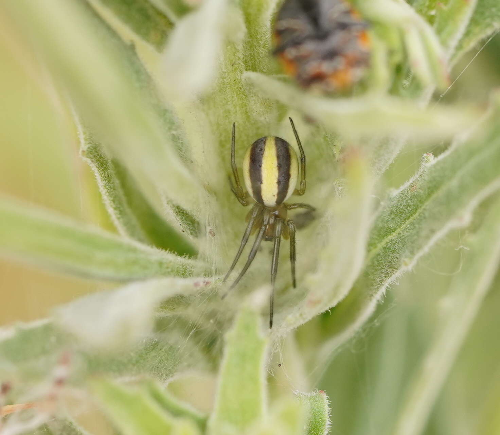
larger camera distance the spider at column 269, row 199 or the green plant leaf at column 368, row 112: the spider
